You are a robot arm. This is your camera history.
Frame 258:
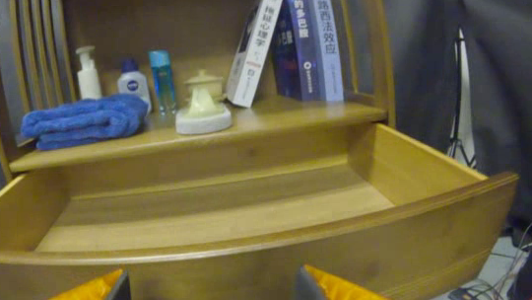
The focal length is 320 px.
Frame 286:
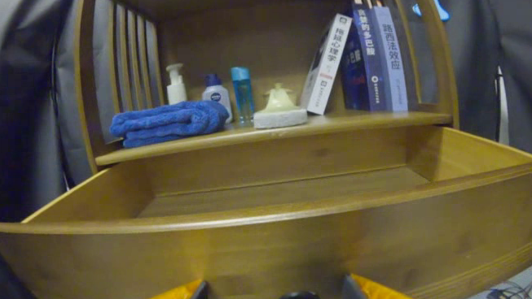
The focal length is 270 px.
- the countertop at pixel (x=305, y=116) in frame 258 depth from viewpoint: 47.1 centimeters
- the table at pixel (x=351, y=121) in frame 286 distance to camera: 35.1 centimeters
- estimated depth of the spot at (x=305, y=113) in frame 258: 48.7 centimeters
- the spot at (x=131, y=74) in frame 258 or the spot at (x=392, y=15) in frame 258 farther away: the spot at (x=392, y=15) in frame 258
